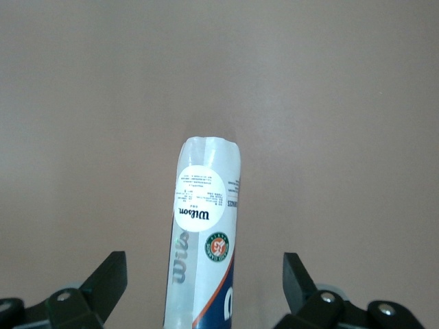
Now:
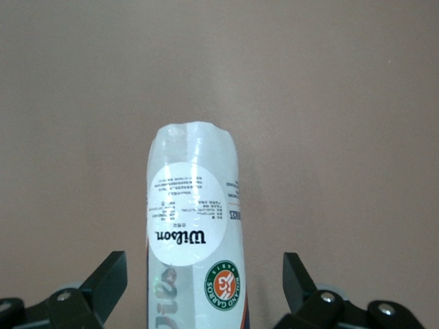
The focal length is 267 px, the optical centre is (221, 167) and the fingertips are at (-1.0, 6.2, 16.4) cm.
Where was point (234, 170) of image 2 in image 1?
[235, 172]
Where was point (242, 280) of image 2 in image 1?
[231, 246]
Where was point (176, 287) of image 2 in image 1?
[188, 244]
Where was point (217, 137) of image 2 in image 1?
[226, 149]
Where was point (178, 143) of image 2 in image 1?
[198, 152]
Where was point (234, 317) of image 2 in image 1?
[221, 267]
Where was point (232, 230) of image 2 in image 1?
[228, 213]
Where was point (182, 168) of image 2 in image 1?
[200, 170]
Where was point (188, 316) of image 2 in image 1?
[193, 261]
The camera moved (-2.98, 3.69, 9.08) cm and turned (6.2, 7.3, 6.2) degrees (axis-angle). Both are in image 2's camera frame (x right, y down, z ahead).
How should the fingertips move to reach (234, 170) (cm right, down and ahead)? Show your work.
In image 1: (235, 172)
Lens distortion: small
Without the rotation = (235, 172) rotated by (-6.2, -7.3, -6.2) degrees = (203, 201)
Shift in x = 203 - 234 = -31 px
Pixels from centre = 203 - 221 = -18 px
Depth = (focal length × move right - pixels from centre × move ahead) / shift = (267 × (-2.98) - (-18) × 9.08) / (-31) = (-795.66 - (-163.44)) / (-31) = -632.22 / (-31) = 20.4 cm
Right of the camera = (x - centre x) × depth / focal length = (234 - 221) × 20.4 / 267 = 1.0 cm
Down from the camera = (y - centre y) × depth / focal length = (170 - 167) × 20.4 / 267 = 0.2 cm
Offset = (right, down, depth) - fingertips = (1.0, 0.2, 20.4) - (-1.0, 6.2, 16.4) = (2.0, -6.0, 4.0) cm
Between the fingers? no
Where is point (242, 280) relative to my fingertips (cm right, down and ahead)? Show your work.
In image 1: (231, 246)
Lens distortion: small
Without the rotation = (231, 246) rotated by (-6.2, -7.3, -6.2) degrees = (207, 279)
Shift in x = 207 - 242 = -35 px
Pixels from centre = 207 - 221 = -14 px
Depth = (focal length × move right - pixels from centre × move ahead) / shift = (267 × (-2.98) - (-14) × 9.08) / (-35) = (-795.66 - (-127.12)) / (-35) = -668.54 / (-35) = 19.1 cm
Right of the camera = (x - centre x) × depth / focal length = (242 - 221) × 19.1 / 267 = 1.5 cm
Down from the camera = (y - centre y) × depth / focal length = (280 - 167) × 19.1 / 267 = 8.1 cm
Offset = (right, down, depth) - fingertips = (1.5, 8.1, 19.1) - (-1.0, 6.2, 16.4) = (2.5, 1.9, 2.7) cm
Between the fingers? no
